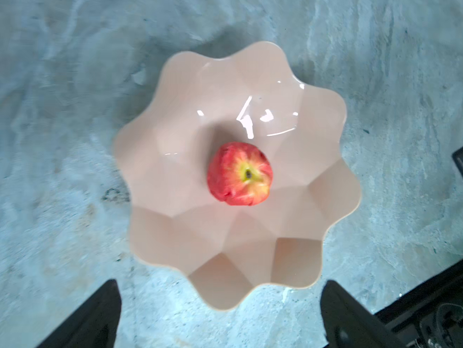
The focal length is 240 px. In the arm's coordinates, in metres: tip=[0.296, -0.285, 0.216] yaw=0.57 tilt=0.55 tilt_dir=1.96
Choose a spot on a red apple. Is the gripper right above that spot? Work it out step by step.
Red apple: at (239, 168)
Going straight down, the gripper lands at: (199, 213)
Error right in the picture ~ 0.037 m
Error up in the picture ~ 0.048 m
Picture right, in the arm's axes = (cos(yaw), sin(yaw)) = (cos(0.57), sin(0.57)) = (0.842, 0.540)
Picture up, in the arm's axes = (-sin(yaw), cos(yaw)) = (-0.540, 0.842)
Move = error right * picture right + error up * picture up = 0.037 * (0.842, 0.540) + 0.048 * (-0.540, 0.842) = (0.005, 0.060) m
New position = tip + move = (0.296, -0.285) + (0.005, 0.060) = (0.301, -0.225) m
Distance to move = sqrt(0.005**2 + 0.060**2) = 0.060 m
Lined up (within 0.02 m)? 0.060 >= 0.02, so no
